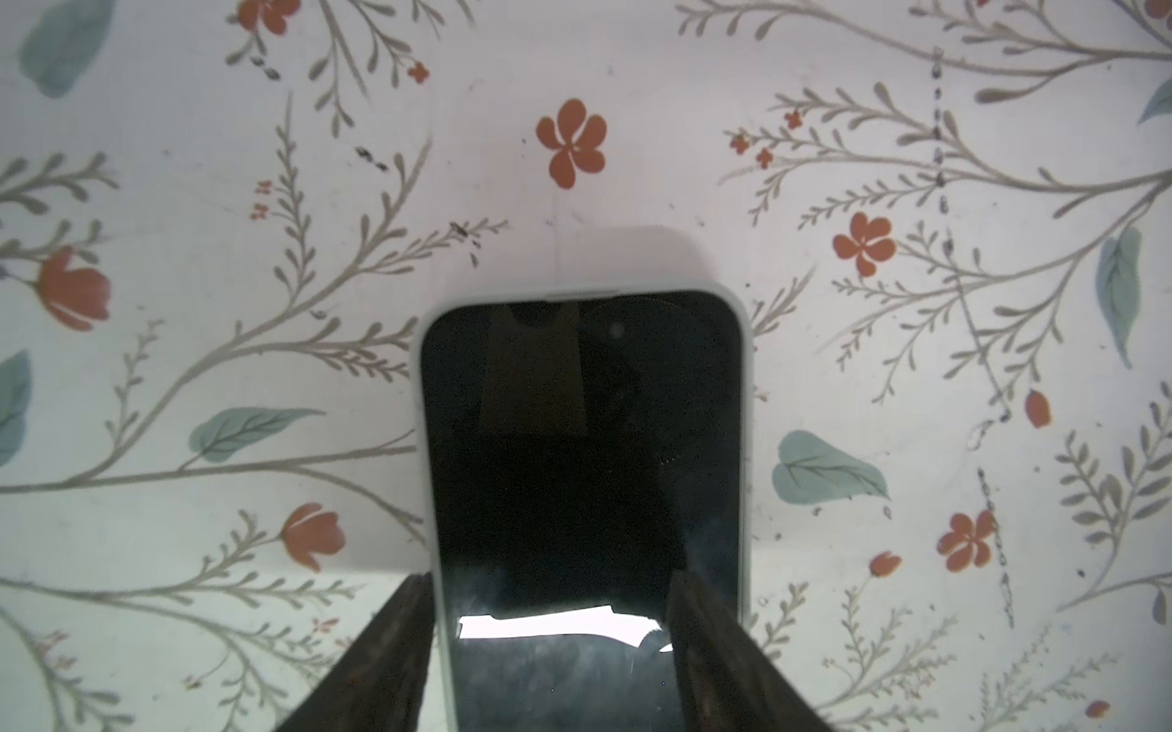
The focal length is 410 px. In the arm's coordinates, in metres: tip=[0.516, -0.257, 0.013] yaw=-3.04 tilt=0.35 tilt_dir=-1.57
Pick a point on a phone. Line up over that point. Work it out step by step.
Phone: at (583, 398)
Going straight down, the gripper lands at: (546, 575)
Offset right in the image ≈ 0.008 m
Offset up in the image ≈ 0.043 m
Image right, in the arm's axes = (cos(yaw), sin(yaw)) = (cos(-3.04), sin(-3.04)) = (-0.995, -0.101)
Image up, in the arm's axes = (-sin(yaw), cos(yaw)) = (0.101, -0.995)
Move = offset right × image right + offset up × image up = 0.008 × (-0.995, -0.101) + 0.043 × (0.101, -0.995) = (-0.004, -0.044) m
Target = tip + move = (0.516, -0.257) + (-0.004, -0.044) = (0.512, -0.301) m
Length of the move = √((-0.004)² + (-0.044)²) = 0.044 m
Lined up before the move (within 0.02 m)? 0.044 ≥ 0.02, so no
